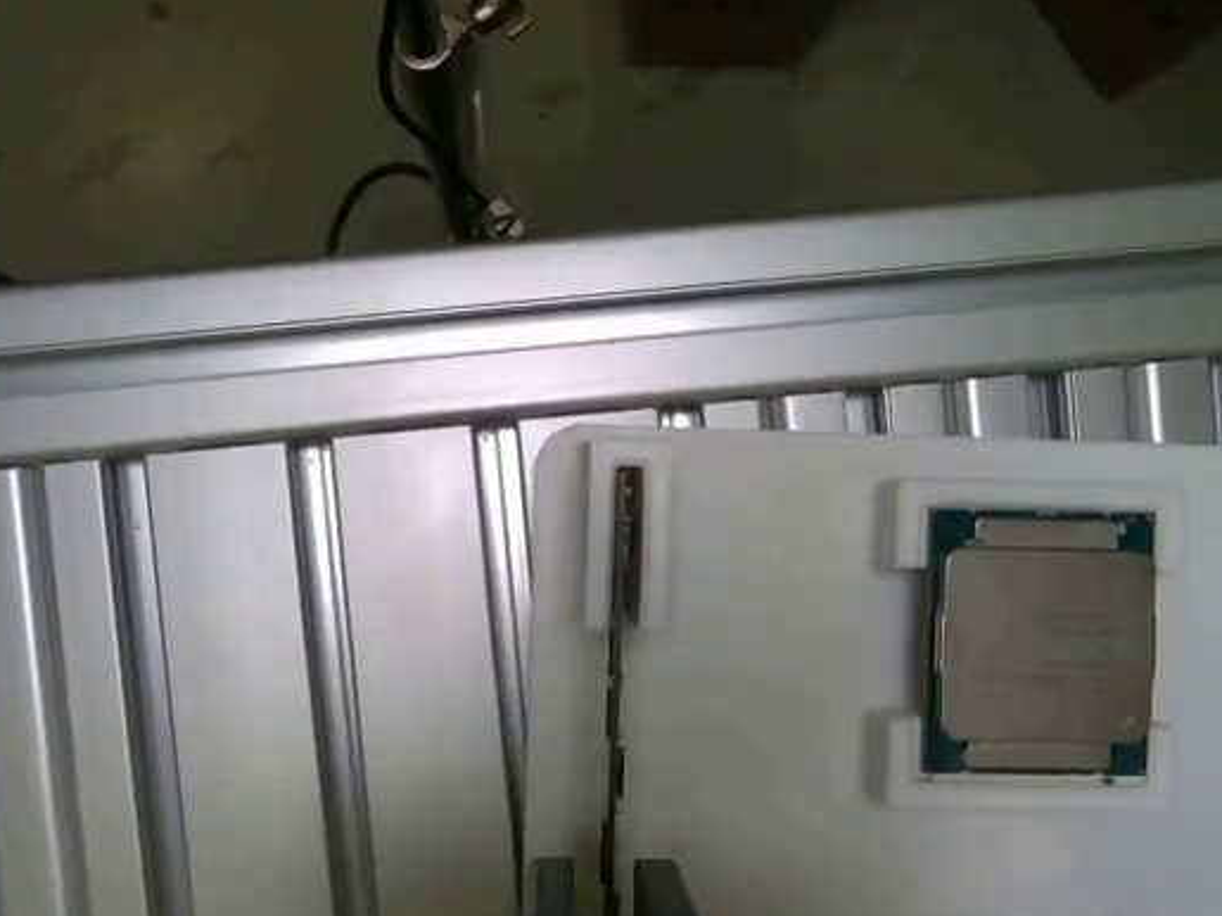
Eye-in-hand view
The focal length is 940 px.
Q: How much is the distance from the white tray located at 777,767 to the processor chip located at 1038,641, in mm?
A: 56 mm
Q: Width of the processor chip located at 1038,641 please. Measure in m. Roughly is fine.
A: 0.04 m
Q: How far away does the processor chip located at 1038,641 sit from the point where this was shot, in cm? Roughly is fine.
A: 18 cm
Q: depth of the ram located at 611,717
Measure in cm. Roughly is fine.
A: 19 cm
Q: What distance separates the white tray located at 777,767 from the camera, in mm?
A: 192 mm
